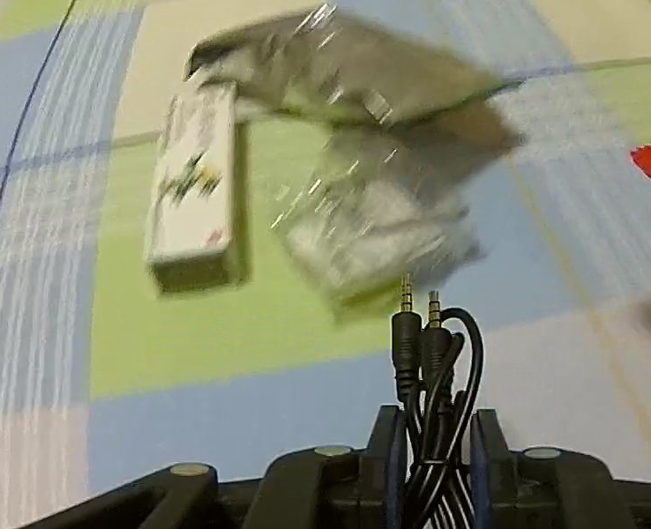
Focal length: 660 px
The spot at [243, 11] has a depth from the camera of 46cm.
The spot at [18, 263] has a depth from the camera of 32cm.
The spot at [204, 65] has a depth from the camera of 38cm.
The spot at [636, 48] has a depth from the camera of 39cm.
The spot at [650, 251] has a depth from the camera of 28cm.
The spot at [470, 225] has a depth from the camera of 30cm.
